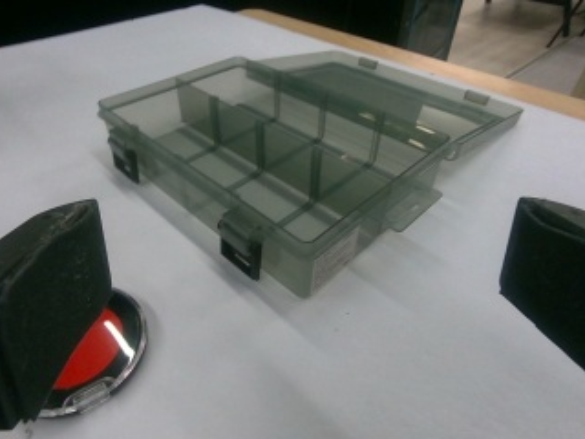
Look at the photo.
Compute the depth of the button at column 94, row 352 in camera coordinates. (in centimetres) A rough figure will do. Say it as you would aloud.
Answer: sixteen centimetres
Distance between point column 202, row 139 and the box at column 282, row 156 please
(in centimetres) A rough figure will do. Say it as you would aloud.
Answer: nine centimetres
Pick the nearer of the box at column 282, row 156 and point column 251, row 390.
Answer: point column 251, row 390
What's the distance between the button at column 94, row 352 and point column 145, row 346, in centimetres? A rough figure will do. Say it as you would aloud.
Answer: two centimetres
